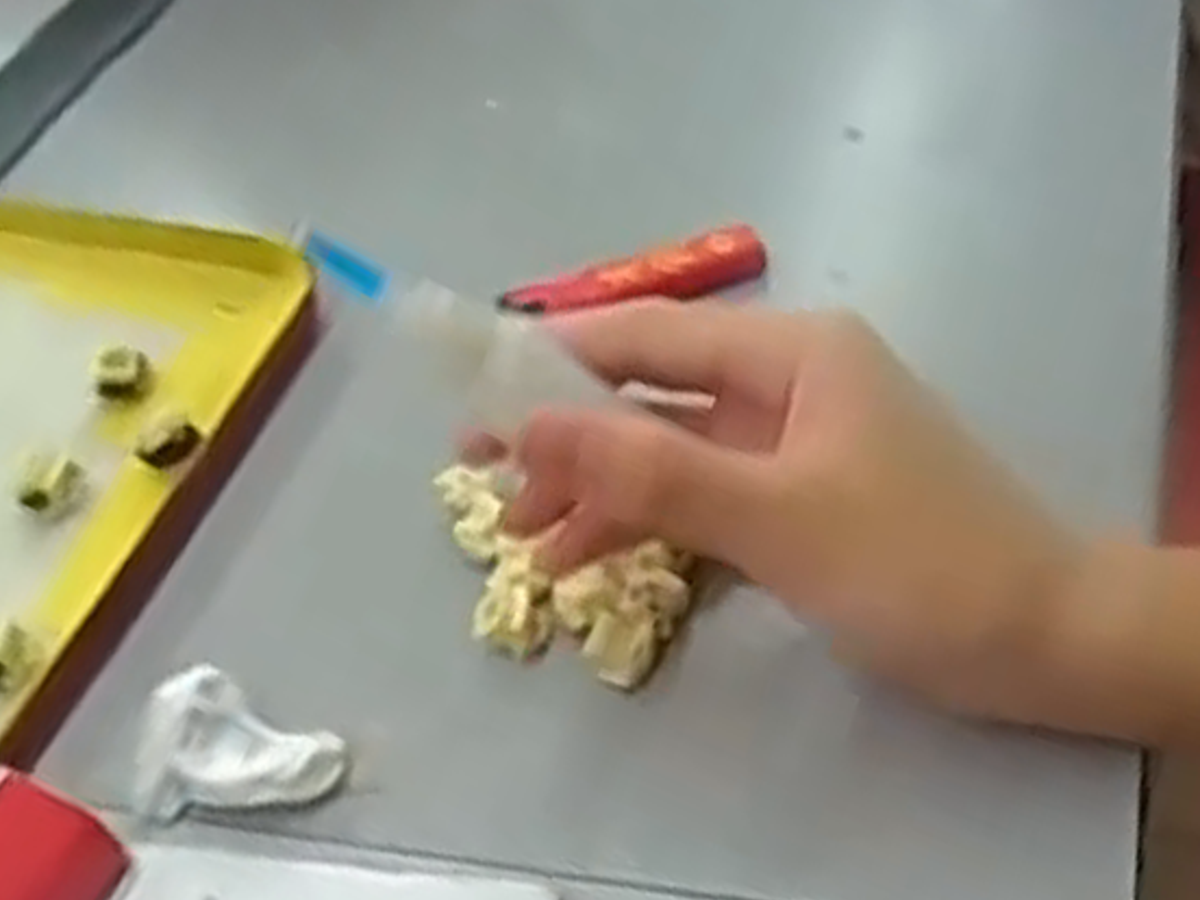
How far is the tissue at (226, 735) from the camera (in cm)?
37.5
